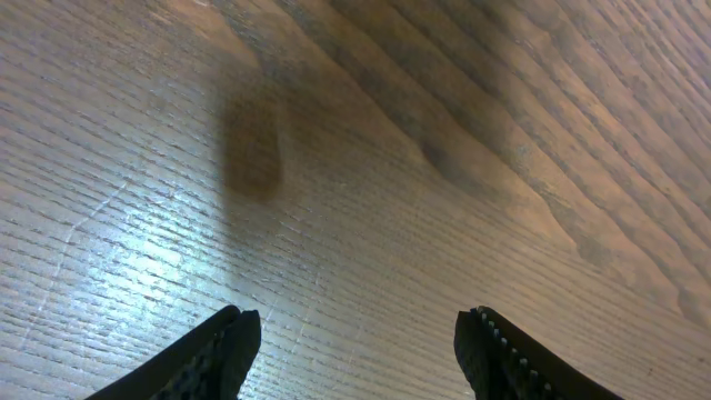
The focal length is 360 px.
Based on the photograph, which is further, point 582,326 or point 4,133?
point 582,326

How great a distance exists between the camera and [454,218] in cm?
15.1

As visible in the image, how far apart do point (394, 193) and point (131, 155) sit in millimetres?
92

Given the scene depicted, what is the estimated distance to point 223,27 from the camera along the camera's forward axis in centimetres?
11.5

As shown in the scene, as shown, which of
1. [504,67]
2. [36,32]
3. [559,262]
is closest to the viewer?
[36,32]

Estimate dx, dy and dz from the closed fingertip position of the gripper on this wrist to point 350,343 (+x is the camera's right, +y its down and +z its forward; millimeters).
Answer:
(-2, 26, 56)

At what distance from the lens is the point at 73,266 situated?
0.119 meters

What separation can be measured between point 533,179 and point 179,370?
14.8 cm

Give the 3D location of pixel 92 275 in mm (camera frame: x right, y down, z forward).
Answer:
(-90, 25, 121)

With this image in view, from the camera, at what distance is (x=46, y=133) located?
10.9cm

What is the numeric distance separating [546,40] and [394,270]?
0.366ft

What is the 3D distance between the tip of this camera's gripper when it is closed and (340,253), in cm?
4.8

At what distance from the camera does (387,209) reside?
14.2 cm

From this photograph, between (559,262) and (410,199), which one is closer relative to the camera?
(410,199)

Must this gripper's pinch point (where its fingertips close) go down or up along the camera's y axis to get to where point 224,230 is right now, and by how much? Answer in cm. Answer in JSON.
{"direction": "up", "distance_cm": 2.3}

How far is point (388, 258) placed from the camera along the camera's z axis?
0.483 ft

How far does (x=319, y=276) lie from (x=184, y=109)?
0.250 feet

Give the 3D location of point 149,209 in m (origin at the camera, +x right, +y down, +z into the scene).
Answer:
(-0.070, 0.003, 0.121)

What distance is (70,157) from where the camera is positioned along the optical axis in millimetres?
112

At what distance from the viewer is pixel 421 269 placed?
15.2 centimetres

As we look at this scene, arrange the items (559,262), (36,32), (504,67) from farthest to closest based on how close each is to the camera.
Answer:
(559,262)
(504,67)
(36,32)

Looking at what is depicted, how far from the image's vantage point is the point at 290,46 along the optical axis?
0.121m

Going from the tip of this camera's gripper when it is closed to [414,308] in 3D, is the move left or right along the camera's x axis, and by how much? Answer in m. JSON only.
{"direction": "right", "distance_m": 0.026}

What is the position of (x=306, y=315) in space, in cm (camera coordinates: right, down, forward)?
(-2.1, 4.5, 14.3)

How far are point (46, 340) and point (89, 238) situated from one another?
39mm

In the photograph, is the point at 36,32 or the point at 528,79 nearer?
the point at 36,32

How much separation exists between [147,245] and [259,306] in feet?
0.149
